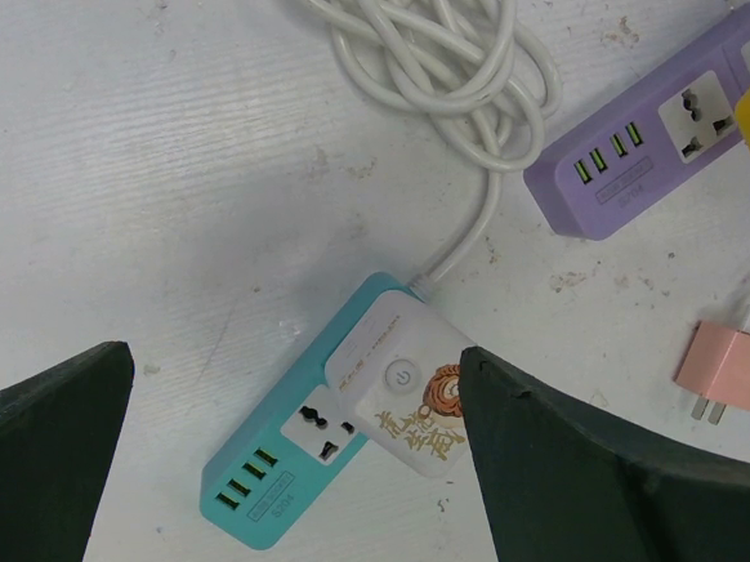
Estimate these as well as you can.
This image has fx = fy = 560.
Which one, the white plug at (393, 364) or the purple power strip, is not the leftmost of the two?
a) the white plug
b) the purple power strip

b)

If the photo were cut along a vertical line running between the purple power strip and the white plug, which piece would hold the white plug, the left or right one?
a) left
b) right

a)

